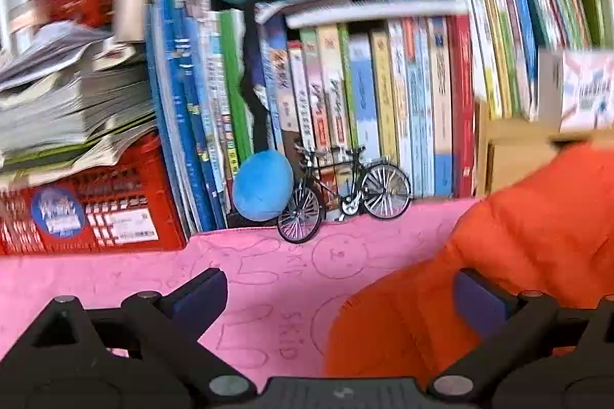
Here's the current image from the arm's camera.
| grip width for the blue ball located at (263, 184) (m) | 0.060 |
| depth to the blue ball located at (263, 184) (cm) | 38.6 |
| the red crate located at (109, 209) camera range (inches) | 15.8 |
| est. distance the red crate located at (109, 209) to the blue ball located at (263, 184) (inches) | 8.0 |
